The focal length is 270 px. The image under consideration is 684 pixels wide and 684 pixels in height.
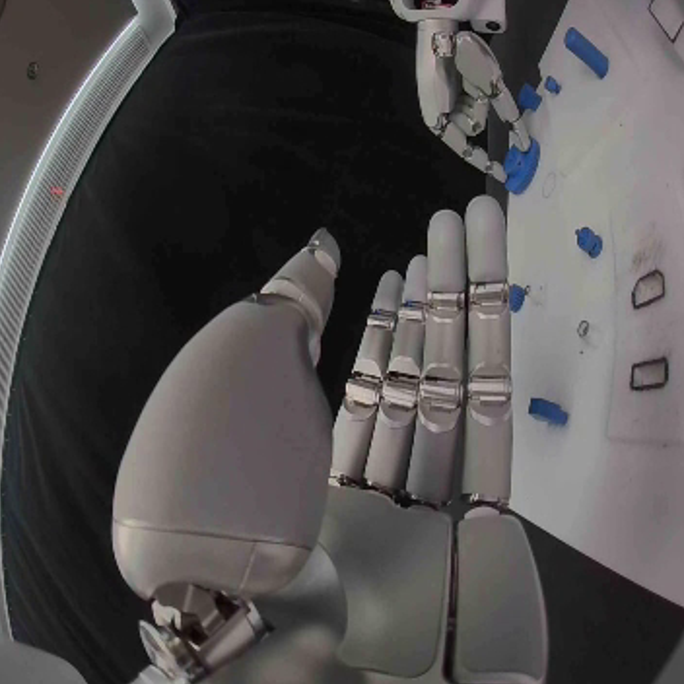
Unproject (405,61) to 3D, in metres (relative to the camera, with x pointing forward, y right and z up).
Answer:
(0.700, 0.242, 0.769)

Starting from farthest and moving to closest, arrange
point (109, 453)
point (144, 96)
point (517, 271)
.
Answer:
1. point (144, 96)
2. point (109, 453)
3. point (517, 271)

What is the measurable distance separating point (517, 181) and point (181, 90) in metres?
1.14

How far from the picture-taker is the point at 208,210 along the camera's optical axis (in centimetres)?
64.1

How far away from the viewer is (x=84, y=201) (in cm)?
66.3

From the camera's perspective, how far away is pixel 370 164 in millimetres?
654

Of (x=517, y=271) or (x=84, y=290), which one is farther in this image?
(x=84, y=290)

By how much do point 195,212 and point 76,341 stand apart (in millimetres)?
549

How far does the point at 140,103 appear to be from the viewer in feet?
2.37

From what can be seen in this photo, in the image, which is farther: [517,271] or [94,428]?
[94,428]

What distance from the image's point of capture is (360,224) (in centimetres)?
63.6

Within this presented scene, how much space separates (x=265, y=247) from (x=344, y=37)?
0.75m

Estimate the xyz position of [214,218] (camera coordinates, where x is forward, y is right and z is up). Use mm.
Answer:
(637, -346, 273)

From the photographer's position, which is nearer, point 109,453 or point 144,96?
point 109,453

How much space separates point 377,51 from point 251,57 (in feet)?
1.55

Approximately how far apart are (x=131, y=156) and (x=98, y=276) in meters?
0.40

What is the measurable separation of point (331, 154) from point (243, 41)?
0.67 metres

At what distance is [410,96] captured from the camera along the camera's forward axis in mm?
680

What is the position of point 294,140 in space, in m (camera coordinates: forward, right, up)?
(0.666, -0.128, 0.466)

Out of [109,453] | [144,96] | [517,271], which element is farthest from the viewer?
[144,96]

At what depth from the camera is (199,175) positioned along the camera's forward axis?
65.7 cm

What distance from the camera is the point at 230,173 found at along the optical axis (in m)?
0.66

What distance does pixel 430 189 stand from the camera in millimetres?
644
